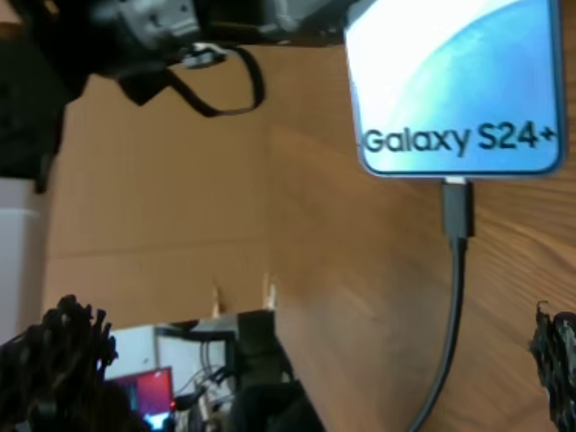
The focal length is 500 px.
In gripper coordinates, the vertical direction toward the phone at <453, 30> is up.
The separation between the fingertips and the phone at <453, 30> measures 0.114 meters.
